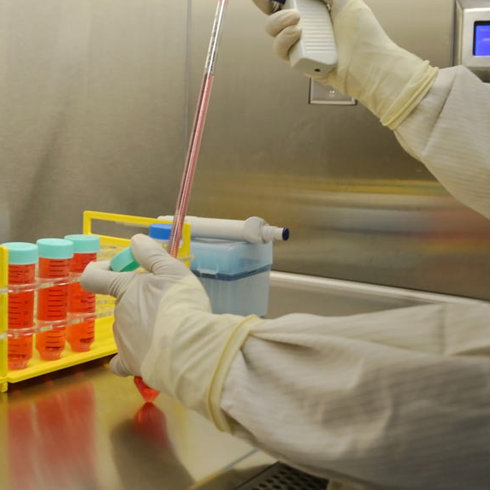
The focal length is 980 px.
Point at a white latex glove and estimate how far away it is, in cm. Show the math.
Pixel: (170, 327)
Opposite edges: (109, 262), (225, 426)
Span in the image = sqrt((225 - 109)^2 + (426 - 262)^2) = 201 px
Actual span: about 14.4 cm
Distance from the camera = focal length * actual span / span in the image = 980 * 14.4 / 201 = 70.2 cm
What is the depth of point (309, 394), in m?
0.596
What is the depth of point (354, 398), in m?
0.575
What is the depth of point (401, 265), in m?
1.151
